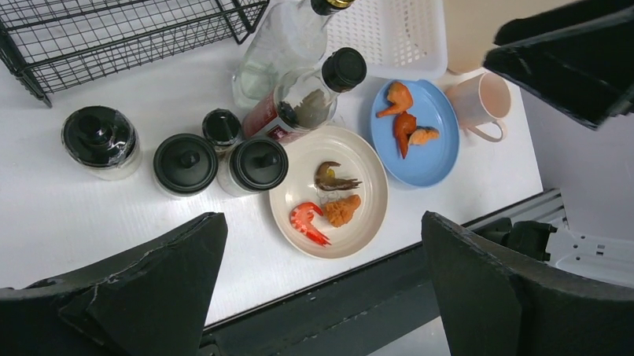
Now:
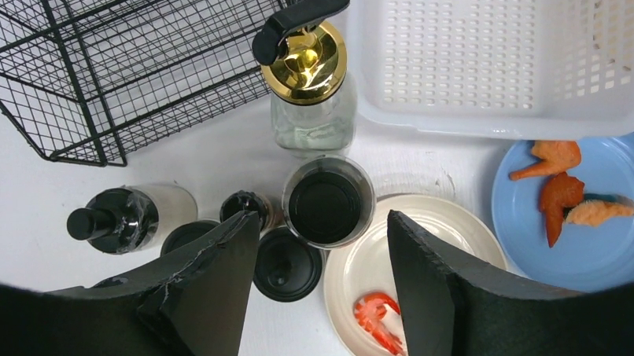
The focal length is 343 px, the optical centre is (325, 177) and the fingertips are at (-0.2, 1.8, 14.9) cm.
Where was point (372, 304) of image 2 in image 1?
[303, 211]
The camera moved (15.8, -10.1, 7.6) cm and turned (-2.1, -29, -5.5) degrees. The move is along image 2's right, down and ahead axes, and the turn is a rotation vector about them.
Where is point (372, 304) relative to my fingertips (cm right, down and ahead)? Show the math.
Same point in image 1: (303, 211)
Lens distortion: small
Corrected for the turn = (303, 211) rotated by (2.1, 29, 5.5) degrees = (484, 207)
Disparity in x = 484 - 372 = 112 px
Pixels from centre = 484 - 325 = 159 px
Depth = (focal length * move right - pixels from centre * move ahead) / disparity = (343 * 15.8 - 159 * 7.6) / 112 = (5419.4 - 1208.4) / 112 = 4211 / 112 = 37.6 cm
Right of the camera ~ 5.2 cm
Down from the camera ~ 14.1 cm
From the fingertips = (right, down, depth) - fingertips = (5.2, 14.1, 37.6) - (-0.2, 1.8, 14.9) = (5.4, 12.3, 22.7) cm
Would closing now pinch that exact spot? no
